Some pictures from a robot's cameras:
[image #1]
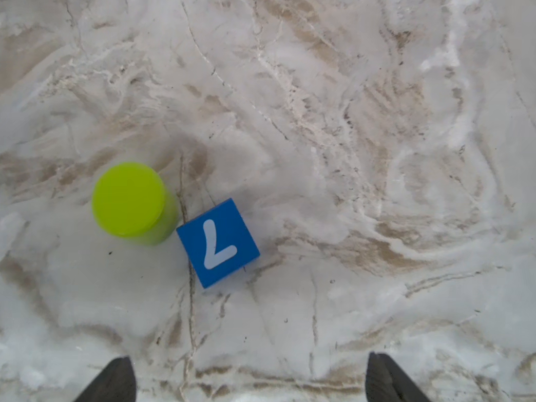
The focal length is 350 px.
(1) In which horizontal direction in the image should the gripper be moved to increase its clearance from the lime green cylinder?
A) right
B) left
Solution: A) right
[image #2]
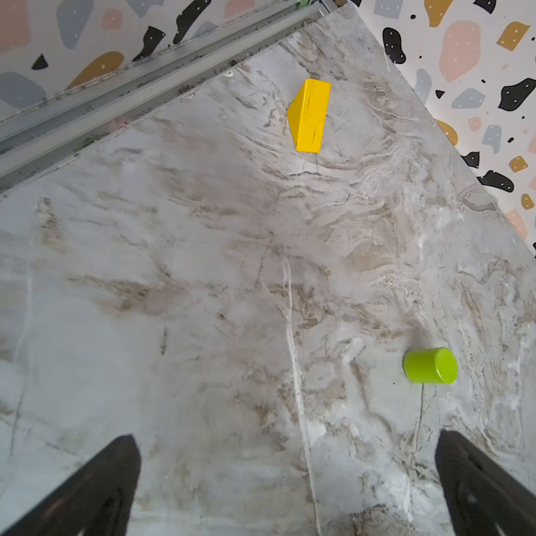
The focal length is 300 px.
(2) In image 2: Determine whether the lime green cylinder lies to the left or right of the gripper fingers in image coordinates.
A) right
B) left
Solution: A) right
